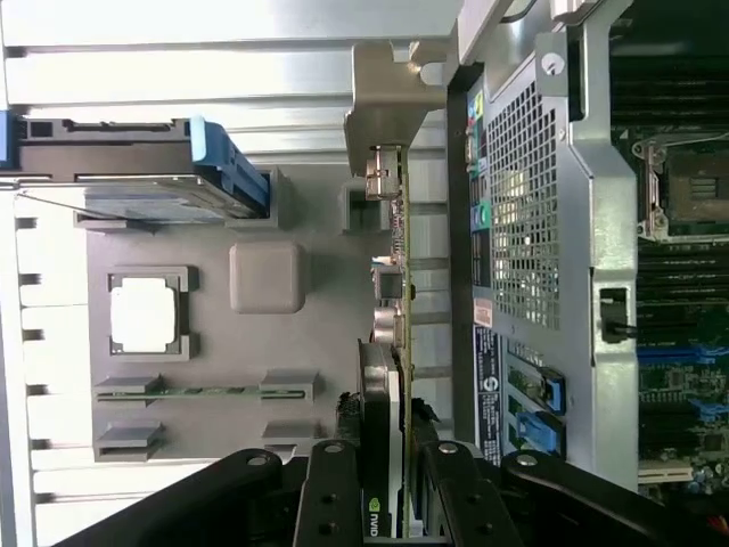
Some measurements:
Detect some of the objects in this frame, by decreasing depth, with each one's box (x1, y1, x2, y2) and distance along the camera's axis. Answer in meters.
1. gray component tray: [87, 165, 390, 458], 0.317 m
2. green RAM module: [96, 386, 305, 401], 0.305 m

